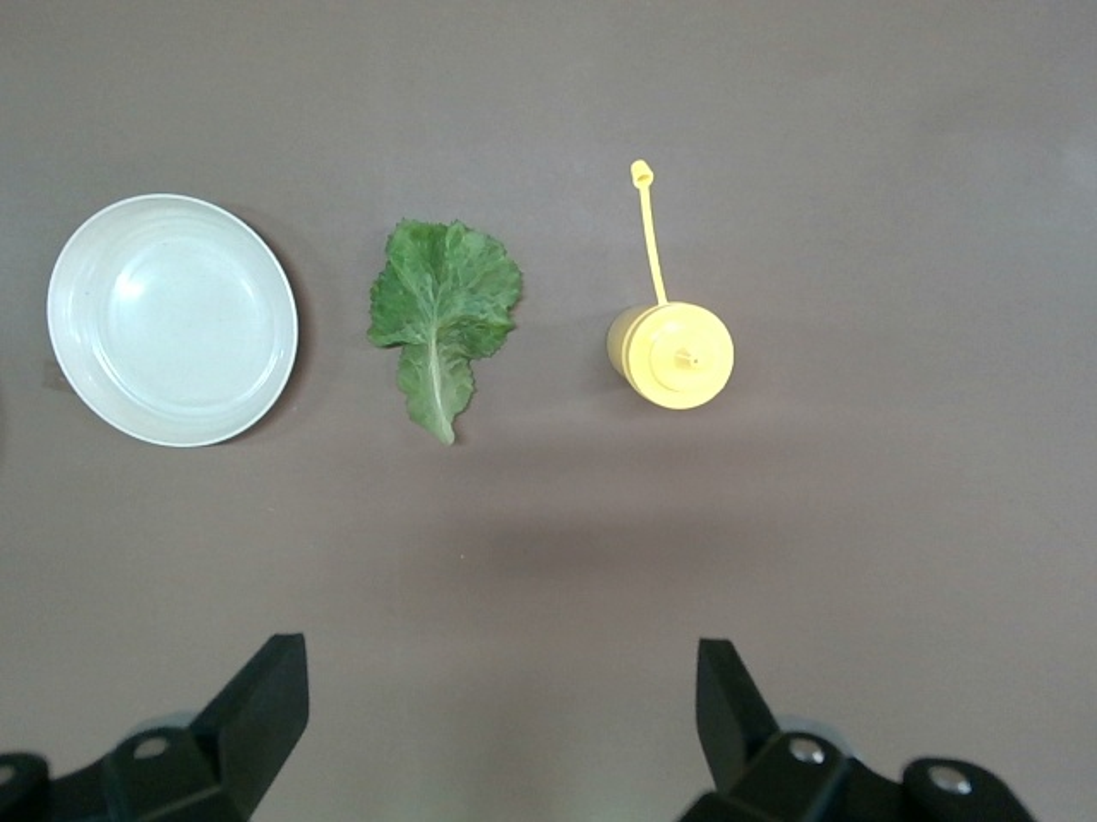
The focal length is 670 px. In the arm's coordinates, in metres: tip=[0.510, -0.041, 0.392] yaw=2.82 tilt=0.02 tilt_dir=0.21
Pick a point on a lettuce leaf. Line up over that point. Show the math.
Lettuce leaf: at (448, 290)
Going straight down, the gripper lands at: (542, 426)
Error right in the picture ≈ -0.072 m
Error up in the picture ≈ 0.112 m
Picture right, in the arm's axes = (cos(yaw), sin(yaw)) = (cos(2.82), sin(2.82)) = (-0.949, 0.316)
Picture up, in the arm's axes = (-sin(yaw), cos(yaw)) = (-0.316, -0.949)
Move = error right × picture right + error up × picture up = -0.072 × (-0.949, 0.316) + 0.112 × (-0.316, -0.949) = (0.033, -0.129) m
Target = tip + move = (0.510, -0.041) + (0.033, -0.129) = (0.543, -0.170) m
Length of the move = √(0.033² + (-0.129)²) = 0.133 m
Lined up before moving (within 0.02 m)? 0.133 ≥ 0.02, so no
